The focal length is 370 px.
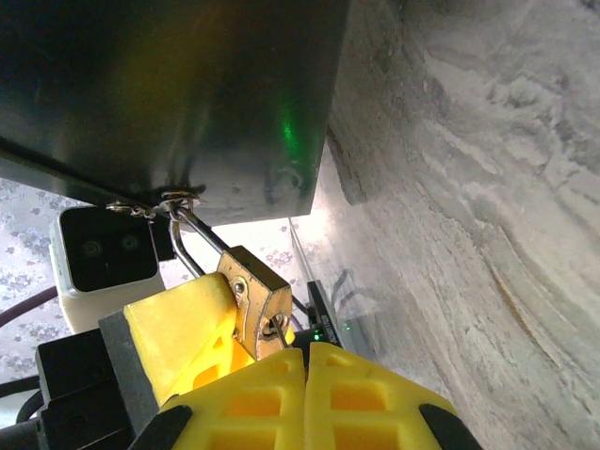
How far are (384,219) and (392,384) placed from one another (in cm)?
9.0

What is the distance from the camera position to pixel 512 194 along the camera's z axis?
0.237ft

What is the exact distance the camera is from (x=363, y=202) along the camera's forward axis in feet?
0.58

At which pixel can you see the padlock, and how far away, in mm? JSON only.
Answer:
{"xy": [254, 293], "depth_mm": 113}

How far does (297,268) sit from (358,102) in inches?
22.12

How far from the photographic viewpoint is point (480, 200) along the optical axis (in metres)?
0.08

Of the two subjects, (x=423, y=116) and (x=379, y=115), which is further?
(x=379, y=115)

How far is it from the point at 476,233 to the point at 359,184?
0.312ft

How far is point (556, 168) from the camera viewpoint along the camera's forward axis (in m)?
0.06

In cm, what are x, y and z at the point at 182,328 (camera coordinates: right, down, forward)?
(-3.7, 3.3, 11.6)

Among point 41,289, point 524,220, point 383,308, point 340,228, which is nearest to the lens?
point 524,220

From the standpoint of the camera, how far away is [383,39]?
0.12 metres

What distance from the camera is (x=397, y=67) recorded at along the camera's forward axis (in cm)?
11.1

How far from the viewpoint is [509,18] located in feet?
0.21

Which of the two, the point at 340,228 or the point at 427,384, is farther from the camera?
the point at 340,228

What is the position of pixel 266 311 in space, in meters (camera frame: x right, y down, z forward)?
(-0.010, 0.026, 0.112)

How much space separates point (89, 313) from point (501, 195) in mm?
178

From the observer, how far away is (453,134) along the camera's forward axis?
89mm
